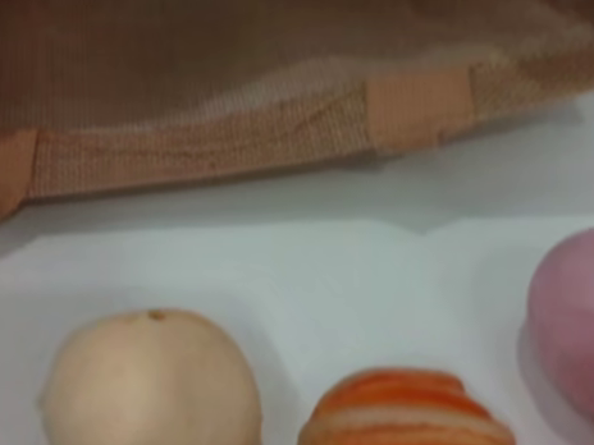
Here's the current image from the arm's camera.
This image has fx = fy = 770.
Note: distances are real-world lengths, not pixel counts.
[request] need distance the point at x=266, y=388 to the point at x=269, y=388
Reply in plain English.
[reply] They're about 0.001 meters apart.
[request] Guess how far the point at x=80, y=322 is from the lens. Reply in plain English.
[reply] Roughly 0.275 meters from the viewpoint.
[request] Using depth, how far is the point at x=570, y=440 from the point at x=400, y=224? Reply in plain English.
[reply] ~0.100 meters
[request] So how far away from us is the point at x=266, y=388 in this picture? Reply in plain English.
[reply] Roughly 0.265 meters.
[request] distance camera the point at x=570, y=440
Reply in plain English.
[reply] It's about 0.263 meters away.
[request] How far is the point at x=449, y=90 from where the picture was taken? Reply in plain English.
[reply] Depth: 0.304 meters.
[request] Distance of the point at x=400, y=224 from the lens? Reply in plain English.
[reply] Depth: 0.310 meters.
